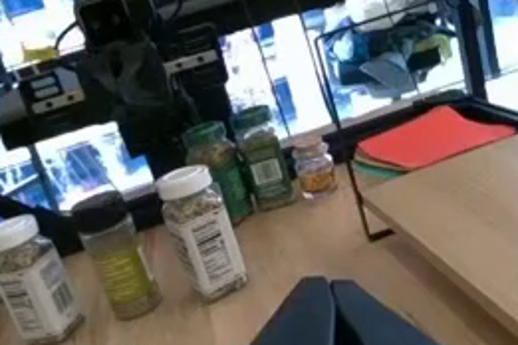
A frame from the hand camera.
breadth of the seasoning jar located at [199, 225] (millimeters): 47
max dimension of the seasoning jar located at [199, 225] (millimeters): 111
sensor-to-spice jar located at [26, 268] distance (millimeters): 523
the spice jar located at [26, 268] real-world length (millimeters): 109
